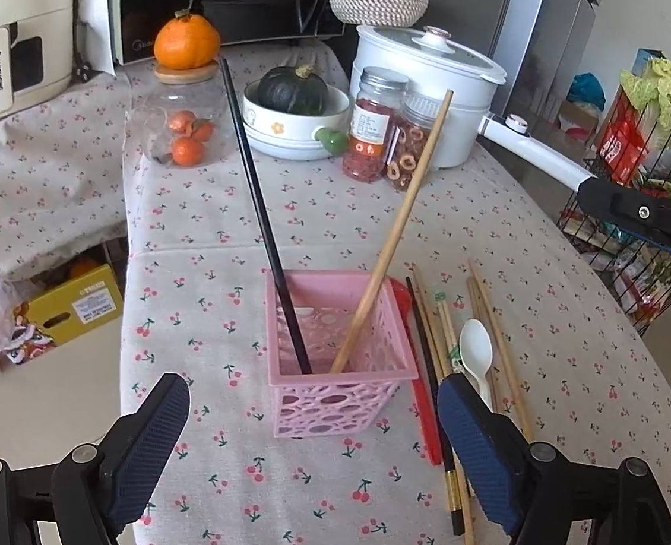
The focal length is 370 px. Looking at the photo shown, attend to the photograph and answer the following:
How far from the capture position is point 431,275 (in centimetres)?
38.8

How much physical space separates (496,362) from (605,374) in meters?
0.160

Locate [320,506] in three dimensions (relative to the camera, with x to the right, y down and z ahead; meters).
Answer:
(-0.008, 0.160, 0.212)

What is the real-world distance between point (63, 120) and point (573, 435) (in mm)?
757

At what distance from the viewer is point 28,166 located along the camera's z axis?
381 mm

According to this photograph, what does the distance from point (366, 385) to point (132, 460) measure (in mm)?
142

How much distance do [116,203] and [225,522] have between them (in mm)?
543

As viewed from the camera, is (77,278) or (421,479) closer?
(421,479)

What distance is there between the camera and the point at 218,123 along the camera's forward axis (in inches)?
19.21

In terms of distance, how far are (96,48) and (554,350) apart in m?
0.748

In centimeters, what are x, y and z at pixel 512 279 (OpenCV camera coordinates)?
(21.7, 0.8, 40.9)

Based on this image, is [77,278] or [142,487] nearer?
[142,487]

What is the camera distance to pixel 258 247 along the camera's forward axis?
36.5 centimetres

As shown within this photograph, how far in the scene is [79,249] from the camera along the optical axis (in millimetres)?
509

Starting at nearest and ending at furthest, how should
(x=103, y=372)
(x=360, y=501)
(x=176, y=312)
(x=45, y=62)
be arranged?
1. (x=360, y=501)
2. (x=176, y=312)
3. (x=45, y=62)
4. (x=103, y=372)

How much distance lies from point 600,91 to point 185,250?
294.5cm

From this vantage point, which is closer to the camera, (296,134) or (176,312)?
(176,312)

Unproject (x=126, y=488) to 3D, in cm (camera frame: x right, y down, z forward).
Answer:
(-4.6, 4.9, 6.1)

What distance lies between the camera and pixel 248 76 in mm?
603

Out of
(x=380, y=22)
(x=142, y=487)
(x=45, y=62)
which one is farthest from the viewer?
(x=380, y=22)

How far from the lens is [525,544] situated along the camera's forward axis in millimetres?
46

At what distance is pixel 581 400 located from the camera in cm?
30.0

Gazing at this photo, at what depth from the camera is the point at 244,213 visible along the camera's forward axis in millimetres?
396
